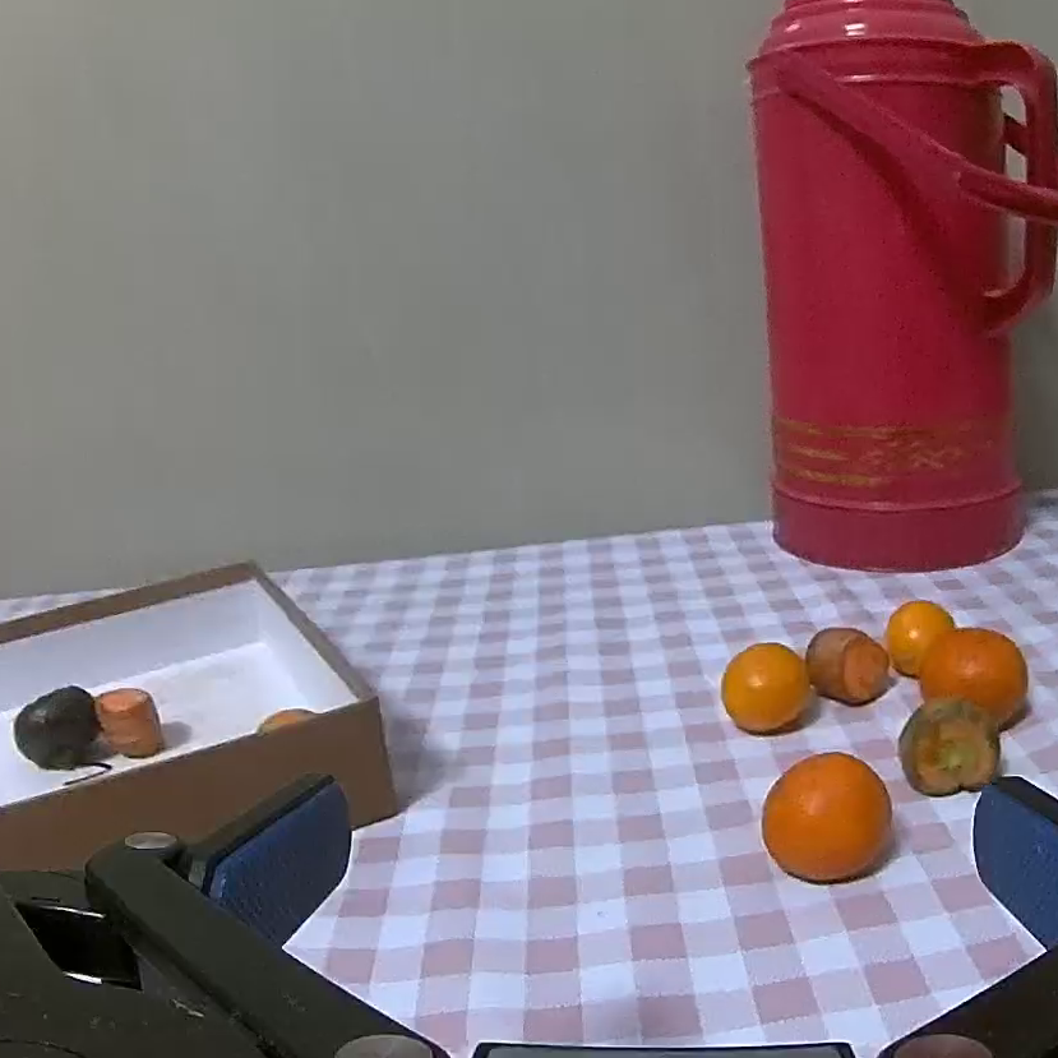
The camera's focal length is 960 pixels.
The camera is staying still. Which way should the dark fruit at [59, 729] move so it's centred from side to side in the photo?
right

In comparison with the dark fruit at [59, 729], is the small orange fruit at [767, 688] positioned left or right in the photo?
right

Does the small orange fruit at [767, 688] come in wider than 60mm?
no

